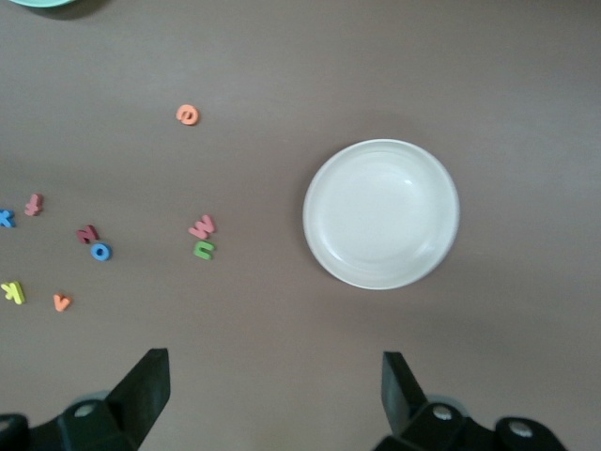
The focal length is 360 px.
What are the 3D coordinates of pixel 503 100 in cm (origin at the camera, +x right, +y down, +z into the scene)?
(25.7, -16.2, 46.1)

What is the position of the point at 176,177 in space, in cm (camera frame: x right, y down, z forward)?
(-17.5, -6.9, 50.1)

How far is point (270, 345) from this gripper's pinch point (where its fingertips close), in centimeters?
39.7

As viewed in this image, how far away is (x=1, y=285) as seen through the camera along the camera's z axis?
546 mm

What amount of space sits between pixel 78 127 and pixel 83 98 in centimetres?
4.0

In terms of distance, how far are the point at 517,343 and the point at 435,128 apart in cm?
33.1

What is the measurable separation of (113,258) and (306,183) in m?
0.303

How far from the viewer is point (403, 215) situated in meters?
0.491

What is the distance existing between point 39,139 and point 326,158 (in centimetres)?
39.9

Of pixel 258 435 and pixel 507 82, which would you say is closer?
pixel 507 82

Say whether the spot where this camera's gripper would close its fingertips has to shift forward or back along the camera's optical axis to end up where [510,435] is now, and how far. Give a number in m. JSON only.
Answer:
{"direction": "back", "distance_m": 0.070}

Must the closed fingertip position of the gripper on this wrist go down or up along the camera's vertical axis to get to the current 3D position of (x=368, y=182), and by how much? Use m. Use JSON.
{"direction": "up", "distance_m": 0.119}

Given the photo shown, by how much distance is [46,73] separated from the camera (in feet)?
1.589

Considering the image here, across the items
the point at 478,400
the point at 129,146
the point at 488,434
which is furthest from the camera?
the point at 478,400

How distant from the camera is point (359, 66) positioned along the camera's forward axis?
462 millimetres

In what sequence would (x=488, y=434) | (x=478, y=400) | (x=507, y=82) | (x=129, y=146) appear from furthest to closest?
(x=478, y=400), (x=129, y=146), (x=507, y=82), (x=488, y=434)

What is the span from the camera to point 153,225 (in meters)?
0.516

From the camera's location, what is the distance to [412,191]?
1.585 ft

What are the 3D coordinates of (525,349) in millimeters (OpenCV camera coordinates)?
(322, 177, 521)

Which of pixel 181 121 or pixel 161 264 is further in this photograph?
pixel 161 264

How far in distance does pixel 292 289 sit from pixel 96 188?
0.313m

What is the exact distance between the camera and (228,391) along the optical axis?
0.560 meters

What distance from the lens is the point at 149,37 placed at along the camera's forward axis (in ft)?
1.537

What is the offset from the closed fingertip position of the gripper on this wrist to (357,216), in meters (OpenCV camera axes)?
(0.085, -0.074, 0.330)

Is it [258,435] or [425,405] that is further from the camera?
[258,435]

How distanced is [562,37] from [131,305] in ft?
2.234

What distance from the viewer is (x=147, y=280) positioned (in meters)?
0.532
